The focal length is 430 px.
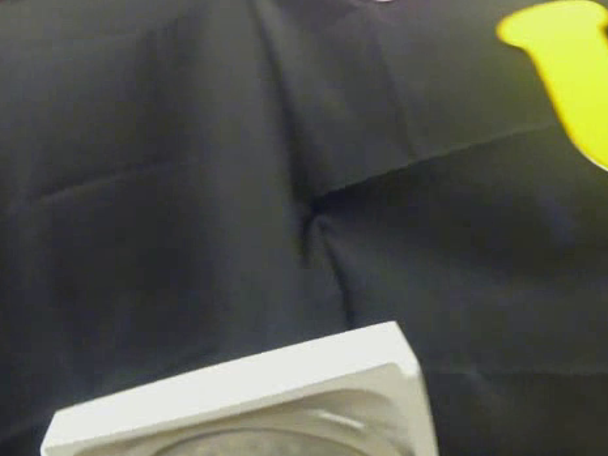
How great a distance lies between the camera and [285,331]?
720mm

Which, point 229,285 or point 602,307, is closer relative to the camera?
point 602,307

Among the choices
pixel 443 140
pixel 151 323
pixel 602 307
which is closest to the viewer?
pixel 602 307

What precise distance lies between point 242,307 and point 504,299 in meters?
0.434

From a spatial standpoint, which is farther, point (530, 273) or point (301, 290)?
point (301, 290)

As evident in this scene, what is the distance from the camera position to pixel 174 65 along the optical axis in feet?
2.503

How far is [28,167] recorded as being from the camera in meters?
0.636

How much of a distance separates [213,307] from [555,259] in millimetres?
560

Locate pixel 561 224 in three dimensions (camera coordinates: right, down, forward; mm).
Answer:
(318, -25, 458)

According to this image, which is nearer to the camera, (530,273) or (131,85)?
(530,273)

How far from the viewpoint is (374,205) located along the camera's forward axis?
0.666 metres

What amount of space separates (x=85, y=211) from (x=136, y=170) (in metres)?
0.127

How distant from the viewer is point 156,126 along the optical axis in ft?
2.530

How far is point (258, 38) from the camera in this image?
70.7 centimetres

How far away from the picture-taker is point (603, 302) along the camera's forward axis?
419 millimetres

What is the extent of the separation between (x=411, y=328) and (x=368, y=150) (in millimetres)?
324

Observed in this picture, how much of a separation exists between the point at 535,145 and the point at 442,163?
0.460 ft

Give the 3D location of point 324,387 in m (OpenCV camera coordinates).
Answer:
(0.009, 0.077, 0.168)

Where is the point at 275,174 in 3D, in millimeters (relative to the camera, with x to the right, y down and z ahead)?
(-49, -108, 732)

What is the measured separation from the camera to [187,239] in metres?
0.745

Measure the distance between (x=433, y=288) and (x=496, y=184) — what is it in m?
0.199

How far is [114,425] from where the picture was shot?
16.6 centimetres

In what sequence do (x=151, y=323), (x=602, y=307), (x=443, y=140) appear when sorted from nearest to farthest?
(x=602, y=307) < (x=443, y=140) < (x=151, y=323)
